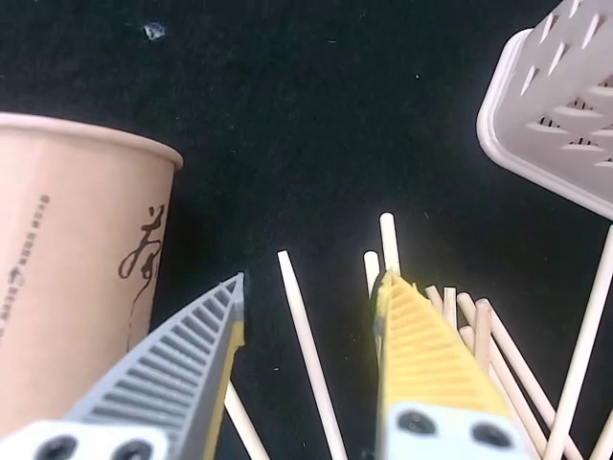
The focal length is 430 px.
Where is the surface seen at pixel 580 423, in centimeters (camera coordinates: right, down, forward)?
(12.1, 8.4, 18.3)

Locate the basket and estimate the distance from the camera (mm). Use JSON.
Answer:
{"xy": [556, 126], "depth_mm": 163}

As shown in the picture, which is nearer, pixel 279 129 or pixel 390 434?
pixel 390 434

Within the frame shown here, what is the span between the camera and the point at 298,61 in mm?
199

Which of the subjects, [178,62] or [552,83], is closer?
[552,83]

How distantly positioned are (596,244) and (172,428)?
199 mm

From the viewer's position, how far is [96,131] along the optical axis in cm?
11.7

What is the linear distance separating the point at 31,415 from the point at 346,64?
6.99 inches

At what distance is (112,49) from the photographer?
0.19 metres

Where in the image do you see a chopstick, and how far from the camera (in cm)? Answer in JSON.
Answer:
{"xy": [306, 356], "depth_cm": 17.7}

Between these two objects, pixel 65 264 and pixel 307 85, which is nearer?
pixel 65 264

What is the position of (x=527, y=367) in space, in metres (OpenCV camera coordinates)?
(0.098, 0.060, 0.184)

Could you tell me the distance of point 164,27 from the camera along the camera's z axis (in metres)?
0.20

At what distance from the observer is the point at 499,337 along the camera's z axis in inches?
7.32

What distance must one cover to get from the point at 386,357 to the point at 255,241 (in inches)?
3.81

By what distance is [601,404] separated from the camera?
18.5 centimetres

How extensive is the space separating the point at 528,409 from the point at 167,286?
0.515ft

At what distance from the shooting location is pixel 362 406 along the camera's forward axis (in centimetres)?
17.6

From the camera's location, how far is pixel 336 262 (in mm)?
185
